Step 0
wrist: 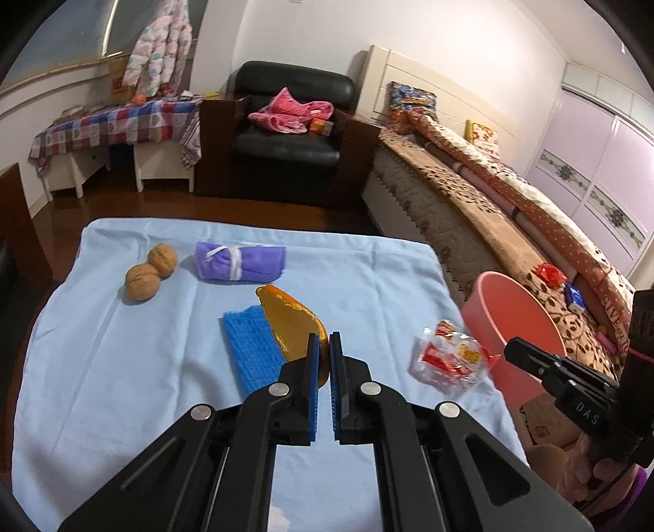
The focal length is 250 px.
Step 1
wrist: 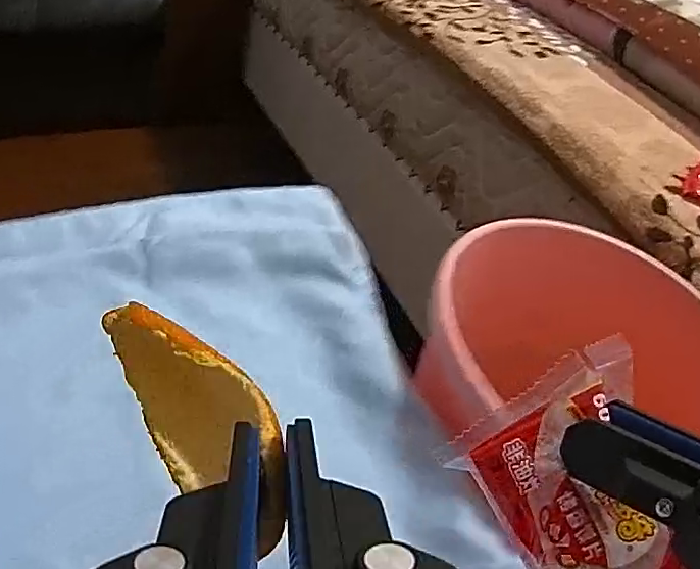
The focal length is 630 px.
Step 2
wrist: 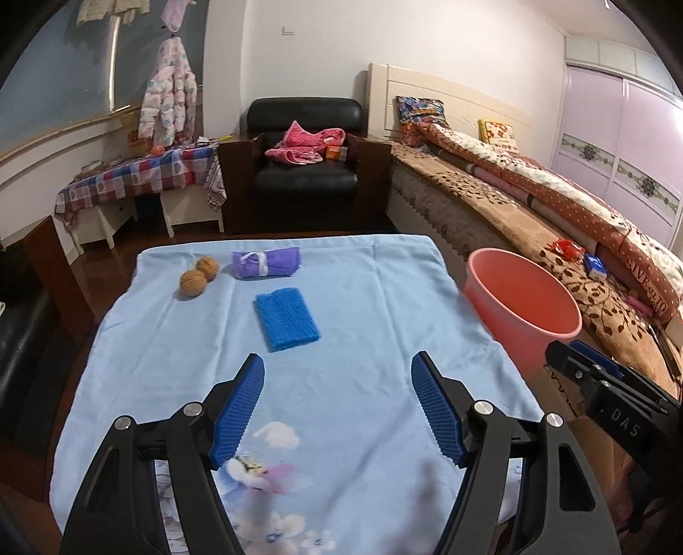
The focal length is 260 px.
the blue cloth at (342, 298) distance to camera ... 0.35 meters.
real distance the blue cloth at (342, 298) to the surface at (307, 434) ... 0.19 meters.
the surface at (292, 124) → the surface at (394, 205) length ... 0.82 meters.
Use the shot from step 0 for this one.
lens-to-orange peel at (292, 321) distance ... 0.14 meters.
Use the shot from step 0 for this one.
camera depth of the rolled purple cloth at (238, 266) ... 0.25 meters.
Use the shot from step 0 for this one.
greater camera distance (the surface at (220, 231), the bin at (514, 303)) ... The bin at (514, 303).
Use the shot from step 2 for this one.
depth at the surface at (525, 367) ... 0.30 meters.
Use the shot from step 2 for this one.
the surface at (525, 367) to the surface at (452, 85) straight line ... 2.19 meters.
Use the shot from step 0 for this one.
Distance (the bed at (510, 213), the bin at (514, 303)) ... 0.57 meters.
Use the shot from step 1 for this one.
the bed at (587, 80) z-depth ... 0.72 meters.
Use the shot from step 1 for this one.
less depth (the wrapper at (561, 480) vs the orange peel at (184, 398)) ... The orange peel.
